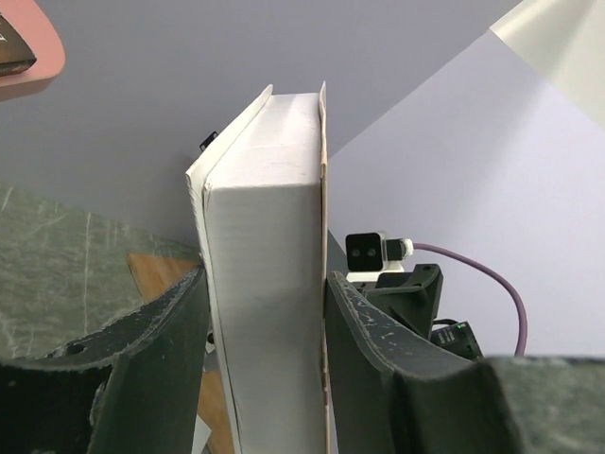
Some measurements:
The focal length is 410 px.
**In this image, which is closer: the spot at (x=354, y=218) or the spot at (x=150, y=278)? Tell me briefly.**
The spot at (x=150, y=278) is closest.

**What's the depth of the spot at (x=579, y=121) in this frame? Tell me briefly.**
Looks like 80.9 centimetres.

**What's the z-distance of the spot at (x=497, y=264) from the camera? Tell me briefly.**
Close to 79.4 centimetres.

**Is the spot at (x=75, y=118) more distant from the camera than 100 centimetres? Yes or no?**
no

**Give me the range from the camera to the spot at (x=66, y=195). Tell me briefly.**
73.6 centimetres, roughly.

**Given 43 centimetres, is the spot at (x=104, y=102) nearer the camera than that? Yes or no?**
no

